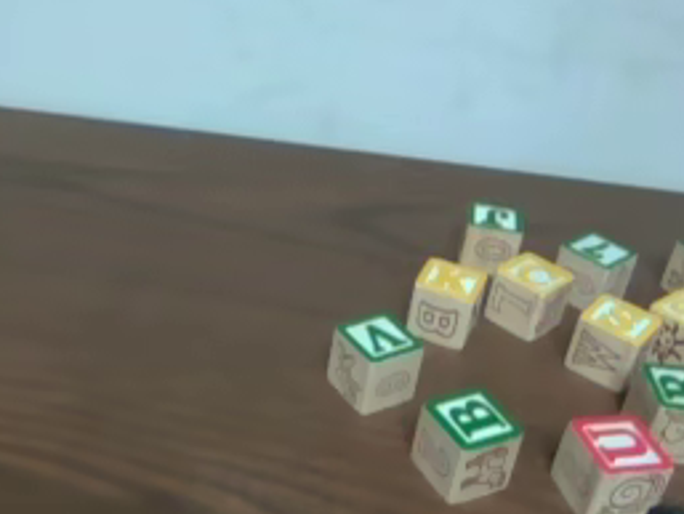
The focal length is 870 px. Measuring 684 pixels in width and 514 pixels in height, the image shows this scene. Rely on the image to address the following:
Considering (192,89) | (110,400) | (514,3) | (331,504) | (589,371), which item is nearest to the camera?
(331,504)

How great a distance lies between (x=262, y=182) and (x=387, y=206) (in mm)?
83

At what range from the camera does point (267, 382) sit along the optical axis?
0.41 metres

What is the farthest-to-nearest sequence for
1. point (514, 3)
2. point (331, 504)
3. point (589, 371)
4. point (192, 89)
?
point (192, 89), point (514, 3), point (589, 371), point (331, 504)

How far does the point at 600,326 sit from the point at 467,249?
0.316 ft

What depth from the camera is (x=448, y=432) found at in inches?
13.79

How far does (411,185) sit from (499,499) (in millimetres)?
273

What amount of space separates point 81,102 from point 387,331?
1.130ft

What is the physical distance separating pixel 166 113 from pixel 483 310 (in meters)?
0.28

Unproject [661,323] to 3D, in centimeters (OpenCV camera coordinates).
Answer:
(14.6, 3.1, 43.5)

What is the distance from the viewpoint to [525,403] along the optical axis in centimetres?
41.8

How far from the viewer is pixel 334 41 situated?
1.946ft

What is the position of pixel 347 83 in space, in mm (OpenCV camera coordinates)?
(1, -120, 608)

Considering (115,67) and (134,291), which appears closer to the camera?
(134,291)

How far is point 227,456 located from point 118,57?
352 millimetres

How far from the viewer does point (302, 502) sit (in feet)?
1.14

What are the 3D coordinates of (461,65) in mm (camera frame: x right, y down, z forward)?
(77, -128, 598)

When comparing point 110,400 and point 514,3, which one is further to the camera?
point 514,3

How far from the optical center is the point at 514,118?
0.62m

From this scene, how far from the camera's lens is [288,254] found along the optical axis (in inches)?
19.84

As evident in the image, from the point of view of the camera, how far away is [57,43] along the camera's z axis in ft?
1.98

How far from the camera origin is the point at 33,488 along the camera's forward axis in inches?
13.00
